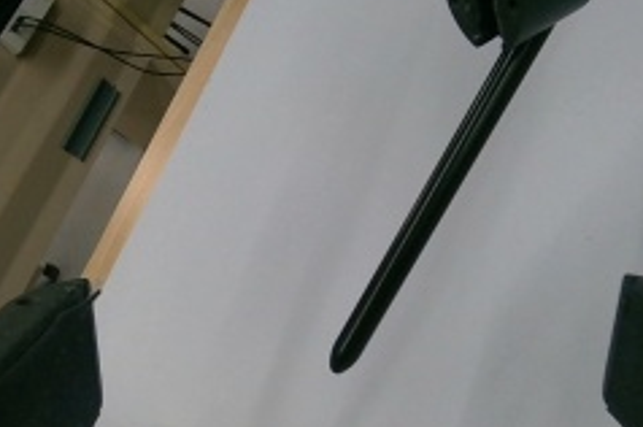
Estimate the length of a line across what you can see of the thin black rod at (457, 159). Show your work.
Real span ≈ 9.1 cm
Edge pixels: (336, 368), (526, 41)
Span in pixels = √((526 − 336)² + (368 − 41)²) = 378 px
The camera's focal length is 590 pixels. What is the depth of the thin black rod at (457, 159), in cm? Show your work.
Distance = focal length × real span / span in pixels = 590 × 9.1 / 378 = 14.2 cm
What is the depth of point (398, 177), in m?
0.258
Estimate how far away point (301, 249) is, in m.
0.279
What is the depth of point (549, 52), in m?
0.234
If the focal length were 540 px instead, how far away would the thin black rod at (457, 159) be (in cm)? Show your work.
Distance = focal length × real span / span in pixels = 540 × 9.1 / 378 = 13.0 cm
